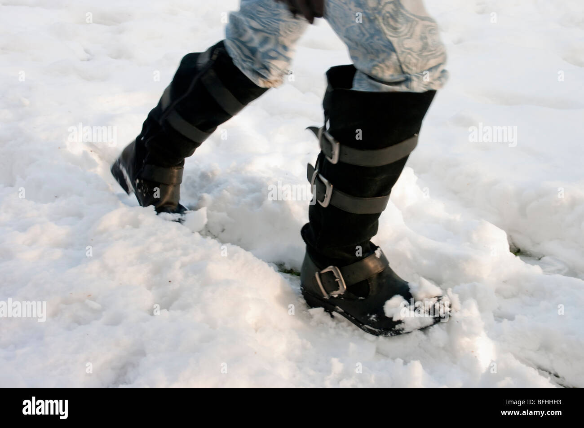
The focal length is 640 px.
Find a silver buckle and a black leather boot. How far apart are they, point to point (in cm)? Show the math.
Silver buckle: pixel (326, 191), depth ≈ 94.9 cm
Black leather boot: pixel (356, 200), depth ≈ 93.4 cm
Difference in the image plane ≈ 4.6 cm
Depth difference = 94.9 - 93.4 = 1.5 cm
Total distance = √(difference in the image plane² + depth difference²) = √(4.6² + 1.5²) = 4.8 cm
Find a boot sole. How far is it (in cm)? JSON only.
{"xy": [349, 317], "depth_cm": 103.3}
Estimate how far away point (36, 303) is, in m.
0.933
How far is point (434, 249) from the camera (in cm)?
116.4
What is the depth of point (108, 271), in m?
1.004
